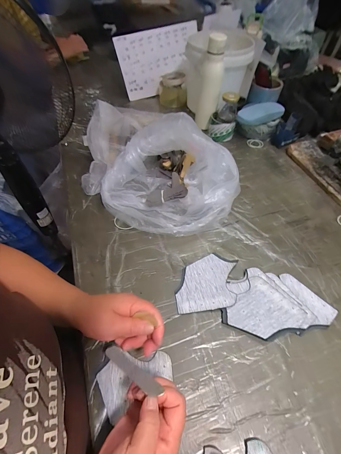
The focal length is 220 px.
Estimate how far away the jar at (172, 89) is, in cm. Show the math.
Edge pixels: (172, 71), (172, 108)
True span ≈ 14.1 cm
Span in the image = 108 - 71 = 37 px
Distance from the camera = focal length × true span / span in the image = 220 × 14.1 / 37 = 83.8 cm
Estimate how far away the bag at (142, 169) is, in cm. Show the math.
Edge pixels: (81, 178), (239, 178)
True span ≈ 37.4 cm
Span in the image = 239 - 81 = 158 px
Distance from the camera = focal length × true span / span in the image = 220 × 37.4 / 158 = 52.1 cm
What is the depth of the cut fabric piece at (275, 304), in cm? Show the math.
Edge pixels: (239, 294), (303, 329)
True span ≈ 12.8 cm
Span in the image = √((303 - 239)² + (329 - 294)²) = 73 px
Distance from the camera = focal length × true span / span in the image = 220 × 12.8 / 73 = 38.6 cm
